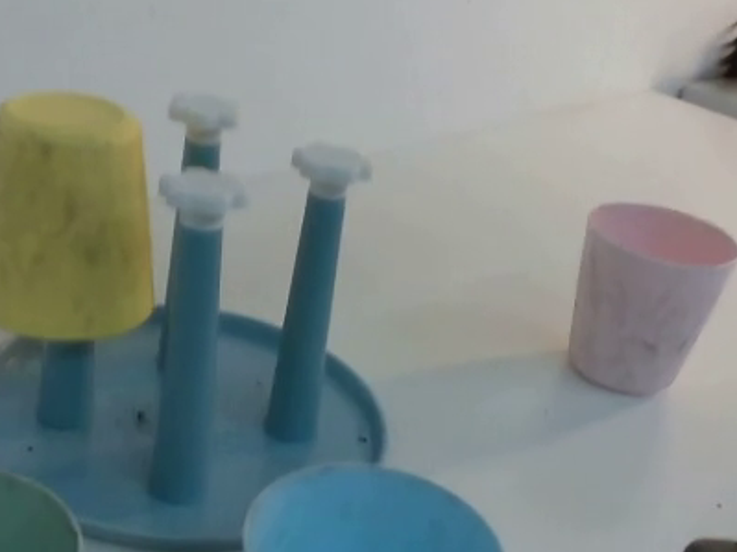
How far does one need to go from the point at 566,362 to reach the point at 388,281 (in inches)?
4.84

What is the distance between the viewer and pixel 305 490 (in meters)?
0.339

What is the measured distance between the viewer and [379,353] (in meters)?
0.606

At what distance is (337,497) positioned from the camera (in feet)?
1.135

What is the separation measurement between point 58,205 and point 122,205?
2.6 centimetres

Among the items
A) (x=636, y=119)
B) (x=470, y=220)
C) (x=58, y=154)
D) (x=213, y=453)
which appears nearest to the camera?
(x=58, y=154)

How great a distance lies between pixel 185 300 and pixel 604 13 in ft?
2.344

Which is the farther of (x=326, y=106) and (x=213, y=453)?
(x=326, y=106)

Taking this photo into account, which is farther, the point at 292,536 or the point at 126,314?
the point at 126,314

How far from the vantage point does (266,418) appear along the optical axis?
0.524 m

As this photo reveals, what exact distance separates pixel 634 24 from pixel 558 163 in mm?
220

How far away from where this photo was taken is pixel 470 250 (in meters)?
0.754

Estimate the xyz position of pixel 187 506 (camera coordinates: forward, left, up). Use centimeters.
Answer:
(45.9, 7.6, -9.7)

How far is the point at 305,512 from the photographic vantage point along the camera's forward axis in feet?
1.117

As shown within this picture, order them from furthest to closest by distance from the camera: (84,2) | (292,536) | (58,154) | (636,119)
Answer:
(636,119) → (84,2) → (58,154) → (292,536)

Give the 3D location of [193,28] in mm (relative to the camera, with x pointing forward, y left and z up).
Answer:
(708, 110, 155)

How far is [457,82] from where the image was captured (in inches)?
36.48

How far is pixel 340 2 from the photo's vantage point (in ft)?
2.600

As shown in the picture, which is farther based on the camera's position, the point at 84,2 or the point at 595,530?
the point at 84,2

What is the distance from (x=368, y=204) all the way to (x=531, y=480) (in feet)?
1.060

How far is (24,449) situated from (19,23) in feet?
0.859

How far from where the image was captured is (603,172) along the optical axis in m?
0.947

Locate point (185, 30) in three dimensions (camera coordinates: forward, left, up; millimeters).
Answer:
(705, 114, 153)
